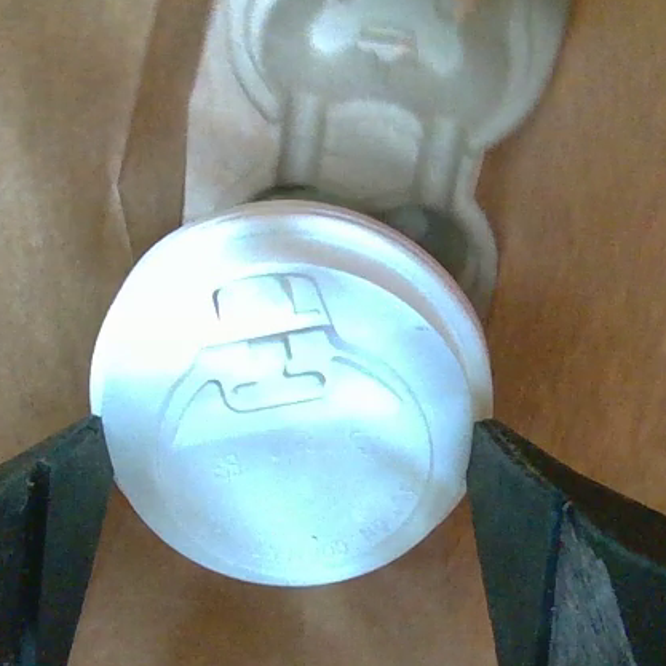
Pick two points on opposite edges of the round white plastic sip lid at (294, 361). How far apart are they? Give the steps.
Real size: about 8.1 cm
Endpoints: (238, 579), (333, 211)
Size in the image = sqrt((333 - 238)^2 + (579 - 211)^2) = 380 px
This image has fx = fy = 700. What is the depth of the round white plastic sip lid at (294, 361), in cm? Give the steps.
Depth = focal length * real size / size in the image = 700 * 8.1 / 380 = 14.9 cm
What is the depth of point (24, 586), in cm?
10.1
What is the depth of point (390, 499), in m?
0.14
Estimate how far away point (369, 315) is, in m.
0.14
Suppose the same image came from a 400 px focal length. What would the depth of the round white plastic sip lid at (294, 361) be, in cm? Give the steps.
Depth = focal length * real size / size in the image = 400 * 8.1 / 380 = 8.5 cm
